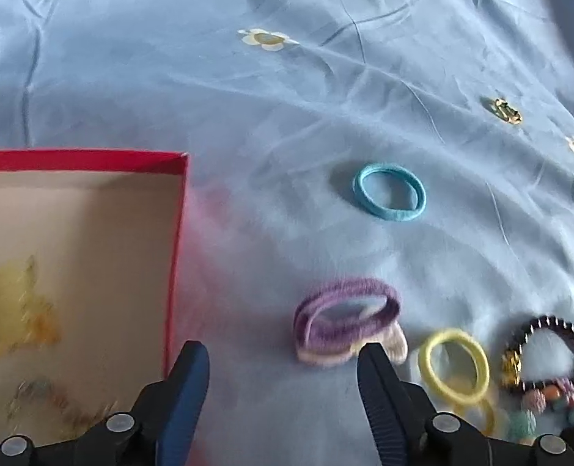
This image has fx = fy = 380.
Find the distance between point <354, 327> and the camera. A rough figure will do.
15 cm

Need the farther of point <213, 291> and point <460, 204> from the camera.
point <460, 204>

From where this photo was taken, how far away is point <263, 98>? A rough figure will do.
23 cm

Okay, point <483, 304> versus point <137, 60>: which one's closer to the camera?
point <483, 304>

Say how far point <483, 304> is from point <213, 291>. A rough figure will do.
14 cm

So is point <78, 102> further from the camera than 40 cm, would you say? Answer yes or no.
no

